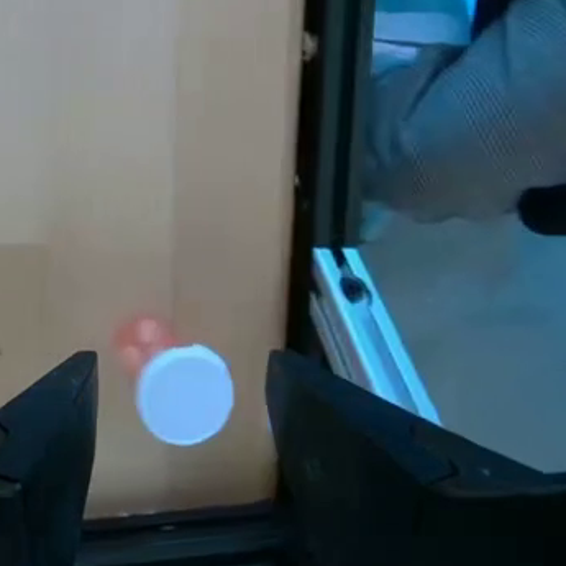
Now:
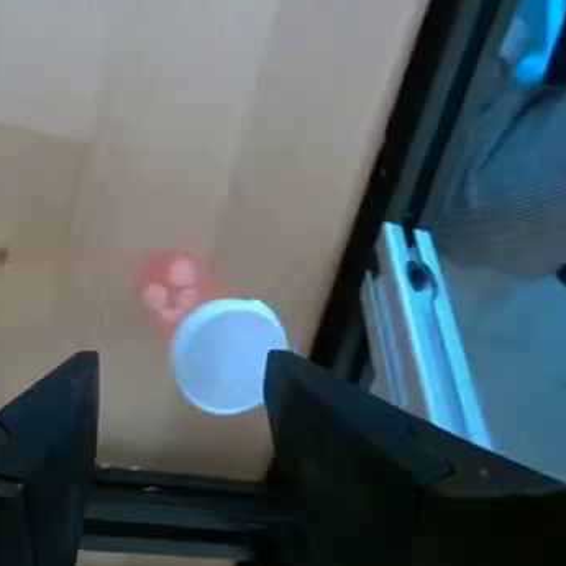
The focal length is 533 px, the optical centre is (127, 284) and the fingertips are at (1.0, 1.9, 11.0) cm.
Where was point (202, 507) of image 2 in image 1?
[217, 534]
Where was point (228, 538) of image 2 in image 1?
[248, 559]
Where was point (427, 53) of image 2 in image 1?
[310, 99]
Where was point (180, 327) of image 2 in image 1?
[142, 375]
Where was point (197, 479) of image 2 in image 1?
[209, 510]
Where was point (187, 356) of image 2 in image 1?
[149, 399]
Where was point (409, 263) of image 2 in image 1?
[342, 280]
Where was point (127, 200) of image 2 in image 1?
[86, 282]
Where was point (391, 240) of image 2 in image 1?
[322, 264]
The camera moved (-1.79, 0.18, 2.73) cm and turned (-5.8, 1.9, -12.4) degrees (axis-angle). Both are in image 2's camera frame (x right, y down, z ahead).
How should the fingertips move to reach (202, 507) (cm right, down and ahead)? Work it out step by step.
Same point in image 1: (217, 534)
Lens distortion: small
With the camera's turn undone = (217, 534) rotated by (5.8, -1.9, 12.4) degrees = (148, 481)
Shift in x = 148 − 202 = -54 px
Pixels from centre = 148 − 127 = 21 px
Depth = (focal length × move right − pixels from centre × move ahead) ÷ shift = (533 × (-1.79) − 21 × 2.73) ÷ (-54) = (-954.07 − 57.33) ÷ (-54) = -1011.4 ÷ (-54) = 18.7 cm
Right of the camera = (x − centre x) × depth ÷ focal length = (202 − 127) × 18.7 ÷ 533 = 2.6 cm
Down from the camera = (y − centre y) × depth ÷ focal length = (507 − 284) × 18.7 ÷ 533 = 7.8 cm
Offset = (right, down, depth) − fingertips = (2.6, 7.8, 18.7) − (1.0, 1.9, 11.0) = (1.6, 5.9, 7.7) cm
If I closed now, would that point be between the fingertips? no
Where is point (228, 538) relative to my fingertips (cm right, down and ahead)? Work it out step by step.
Same point in image 1: (248, 559)
Lens distortion: small
With the camera's turn undone = (248, 559) rotated by (5.8, -1.9, 12.4) degrees = (172, 509)
Shift in x = 172 − 228 = -56 px
Pixels from centre = 172 − 127 = 45 px
Depth = (focal length × move right − pixels from centre × move ahead) ÷ shift = (533 × (-1.79) − 45 × 2.73) ÷ (-56) = (-954.07 − 122.85) ÷ (-56) = -1076.92 ÷ (-56) = 19.2 cm
Right of the camera = (x − centre x) × depth ÷ focal length = (228 − 127) × 19.2 ÷ 533 = 3.6 cm
Down from the camera = (y − centre y) × depth ÷ focal length = (538 − 284) × 19.2 ÷ 533 = 9.1 cm
Offset = (right, down, depth) − fingertips = (3.6, 9.1, 19.2) − (1.0, 1.9, 11.0) = (2.6, 7.2, 8.2) cm
If I closed now, would that point be between the fingertips? no
